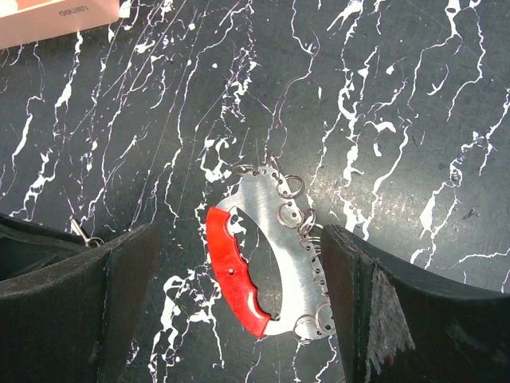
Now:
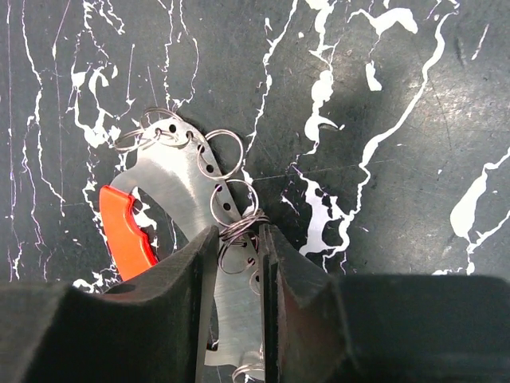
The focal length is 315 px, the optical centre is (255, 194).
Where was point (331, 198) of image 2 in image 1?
[358, 210]
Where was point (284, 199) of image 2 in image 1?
[331, 212]
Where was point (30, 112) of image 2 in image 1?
[168, 160]
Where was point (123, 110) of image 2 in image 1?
[236, 161]
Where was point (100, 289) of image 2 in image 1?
[190, 282]
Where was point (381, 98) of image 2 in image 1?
[381, 160]
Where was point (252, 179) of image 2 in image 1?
[312, 200]
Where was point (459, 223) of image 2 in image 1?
[425, 222]
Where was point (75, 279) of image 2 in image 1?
[170, 276]
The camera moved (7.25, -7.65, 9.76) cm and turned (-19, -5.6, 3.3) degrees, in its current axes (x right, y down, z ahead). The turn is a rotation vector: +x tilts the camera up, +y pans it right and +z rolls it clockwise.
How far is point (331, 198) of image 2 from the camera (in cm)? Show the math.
Match in image 1: (358, 210)
Lens distortion: small
Without the rotation = (358, 210) rotated by (19, 5.6, -3.3) degrees = (397, 94)
Disparity in y = 94 - 198 = -104 px
Pixels from centre = 94 - 194 = -100 px
Depth = (focal length * move down - pixels from centre * move ahead) / disparity = (315 * (-7.65) - (-100) * 9.76) / (-104) = (-2409.75 - (-976)) / (-104) = -1433.75 / (-104) = 13.8 cm
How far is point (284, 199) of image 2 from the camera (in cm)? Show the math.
Match in image 1: (331, 212)
Lens distortion: small
Without the rotation = (331, 212) rotated by (19, 5.6, -3.3) degrees = (366, 98)
Disparity in y = 98 - 199 = -101 px
Pixels from centre = 98 - 194 = -96 px
Depth = (focal length * move down - pixels from centre * move ahead) / disparity = (315 * (-7.65) - (-96) * 9.76) / (-101) = (-2409.75 - (-936.96)) / (-101) = -1472.79 / (-101) = 14.6 cm
